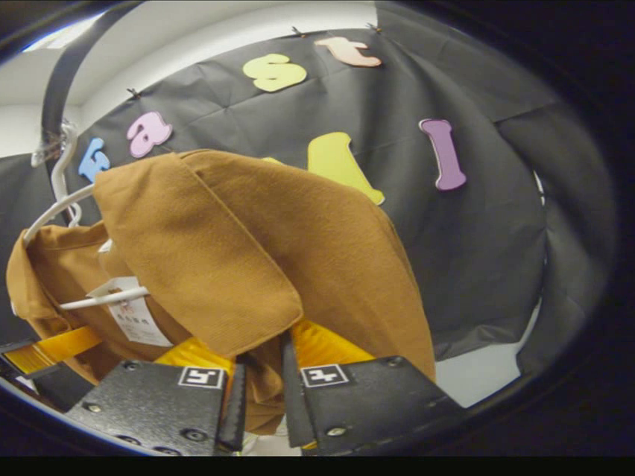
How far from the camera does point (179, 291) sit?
0.090 meters

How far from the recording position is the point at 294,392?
0.198ft

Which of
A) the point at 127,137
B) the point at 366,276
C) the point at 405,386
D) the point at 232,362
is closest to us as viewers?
the point at 405,386

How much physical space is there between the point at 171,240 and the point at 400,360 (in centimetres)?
12.3

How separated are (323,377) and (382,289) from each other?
0.087 m

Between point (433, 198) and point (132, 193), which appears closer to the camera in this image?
point (132, 193)

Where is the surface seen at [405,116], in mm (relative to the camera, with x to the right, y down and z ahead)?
(309, -413, 536)

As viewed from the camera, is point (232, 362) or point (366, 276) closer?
point (232, 362)

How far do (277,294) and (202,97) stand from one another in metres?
0.743

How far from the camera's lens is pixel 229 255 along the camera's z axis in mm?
102

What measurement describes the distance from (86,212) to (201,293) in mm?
832

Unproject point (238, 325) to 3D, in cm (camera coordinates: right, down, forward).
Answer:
(-3.5, 4.7, 9.4)

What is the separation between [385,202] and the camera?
2.079 ft

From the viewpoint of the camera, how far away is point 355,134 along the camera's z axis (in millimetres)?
563

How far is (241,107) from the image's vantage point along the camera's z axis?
1.717 ft

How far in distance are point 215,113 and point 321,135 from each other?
1.077 ft

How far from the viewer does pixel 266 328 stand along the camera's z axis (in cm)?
9.8

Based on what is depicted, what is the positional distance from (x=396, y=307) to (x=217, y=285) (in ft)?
0.399

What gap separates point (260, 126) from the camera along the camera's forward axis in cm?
54.8

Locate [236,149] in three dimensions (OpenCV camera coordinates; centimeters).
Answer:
(-21.7, -29.6, 57.6)

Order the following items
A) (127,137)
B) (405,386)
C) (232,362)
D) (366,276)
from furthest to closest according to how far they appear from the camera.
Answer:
(127,137), (366,276), (232,362), (405,386)

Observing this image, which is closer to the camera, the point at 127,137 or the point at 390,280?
the point at 390,280

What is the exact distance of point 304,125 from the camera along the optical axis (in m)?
0.552
